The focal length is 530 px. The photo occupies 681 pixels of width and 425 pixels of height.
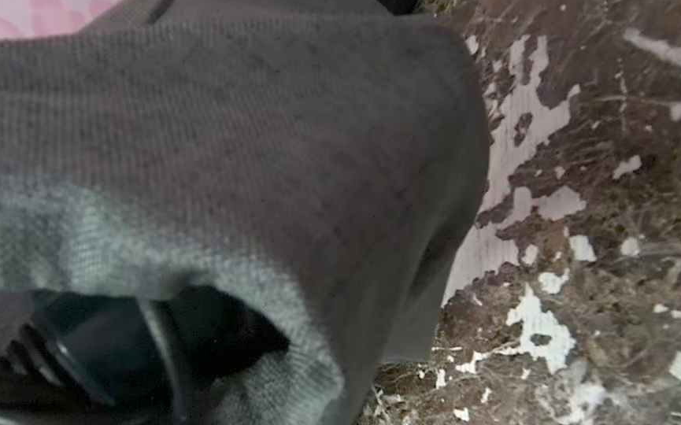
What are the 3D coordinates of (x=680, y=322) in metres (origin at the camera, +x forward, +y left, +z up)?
(0.197, -0.125, -0.039)

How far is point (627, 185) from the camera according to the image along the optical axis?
22.3 centimetres

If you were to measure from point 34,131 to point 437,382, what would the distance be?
0.257 meters

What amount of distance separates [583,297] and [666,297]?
1.31 inches

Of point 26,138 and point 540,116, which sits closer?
point 26,138

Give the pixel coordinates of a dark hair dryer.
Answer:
(109, 338)

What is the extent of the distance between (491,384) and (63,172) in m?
0.235

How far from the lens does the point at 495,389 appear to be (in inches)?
10.24

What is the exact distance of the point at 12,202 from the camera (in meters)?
0.078

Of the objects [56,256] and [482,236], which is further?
[482,236]

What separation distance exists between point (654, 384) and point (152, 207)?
0.201m

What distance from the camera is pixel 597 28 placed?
0.247m

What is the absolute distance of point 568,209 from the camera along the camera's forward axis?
0.798 ft

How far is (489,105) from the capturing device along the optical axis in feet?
0.958

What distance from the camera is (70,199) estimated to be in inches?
3.10

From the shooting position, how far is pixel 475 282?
0.924ft

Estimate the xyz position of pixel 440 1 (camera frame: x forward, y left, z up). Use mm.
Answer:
(339, -58, 112)
